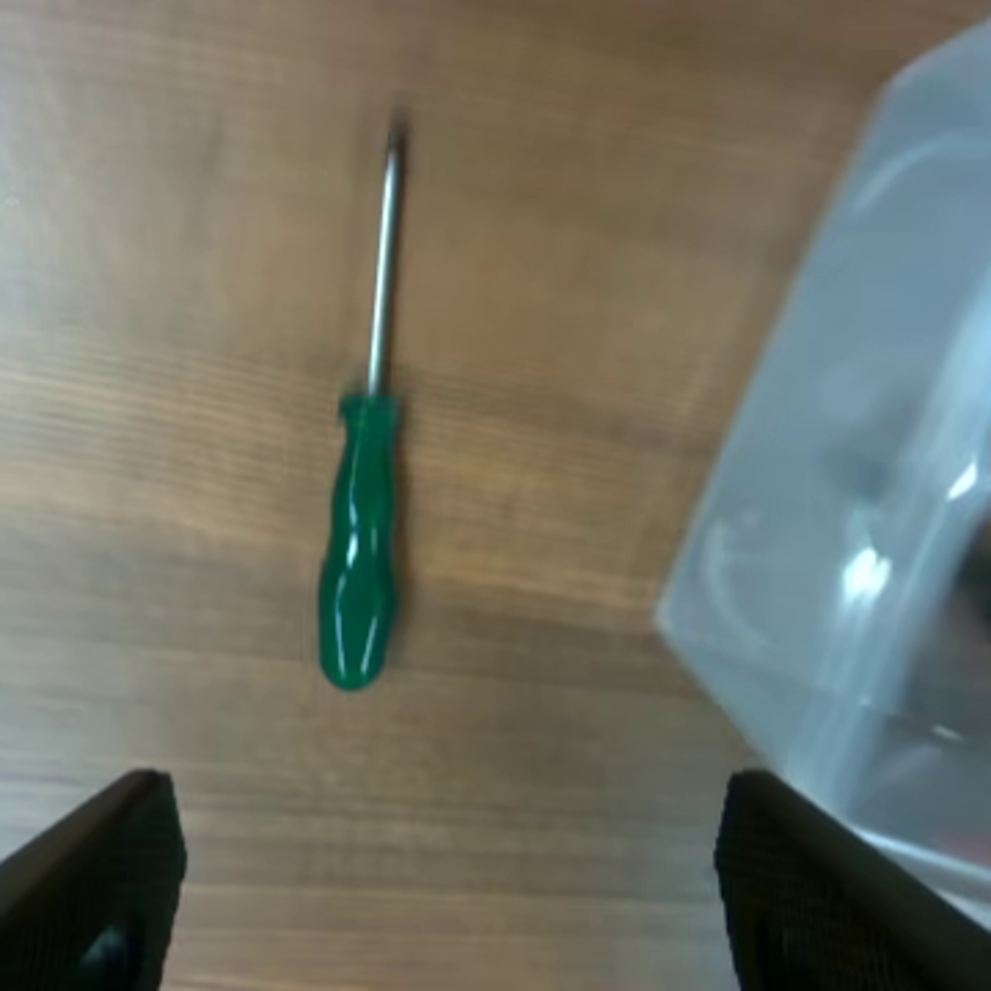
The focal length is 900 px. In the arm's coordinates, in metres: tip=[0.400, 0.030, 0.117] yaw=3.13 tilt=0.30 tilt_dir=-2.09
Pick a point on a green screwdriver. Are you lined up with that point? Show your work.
Green screwdriver: pixel (356, 601)
Going straight down, the gripper lands at: (382, 543)
Error right in the image ≈ -0.006 m
Error up in the image ≈ -0.014 m
Image right, in the arm's axes = (cos(yaw), sin(yaw)) = (cos(3.13), sin(3.13)) = (-1.000, 0.012)
Image up, in the arm's axes = (-sin(yaw), cos(yaw)) = (-0.012, -1.000)
Move = error right × image right + error up × image up = -0.006 × (-1.000, 0.012) + (-0.014) × (-0.012, -1.000) = (0.006, 0.014) m
New position = tip + move = (0.400, 0.030) + (0.006, 0.014) = (0.406, 0.044) m
Length of the move = √(0.006² + 0.014²) = 0.015 m
Lined up (within 0.02 m)? 0.015 < 0.02, so yes
